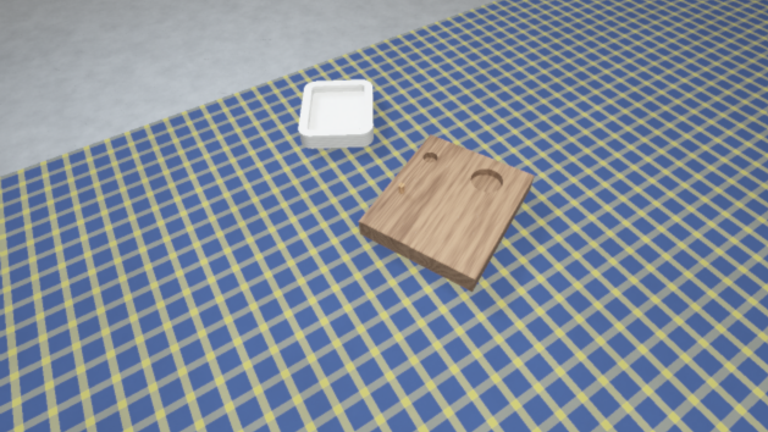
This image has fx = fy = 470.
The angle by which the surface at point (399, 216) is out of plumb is 90°.
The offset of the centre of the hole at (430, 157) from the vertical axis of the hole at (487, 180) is 2 inches.
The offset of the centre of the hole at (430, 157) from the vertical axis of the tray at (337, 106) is 4 inches.
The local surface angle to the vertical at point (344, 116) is 90°.
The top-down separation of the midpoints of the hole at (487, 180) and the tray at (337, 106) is 6 inches.
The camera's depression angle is 52°.
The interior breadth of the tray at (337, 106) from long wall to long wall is 2 inches.
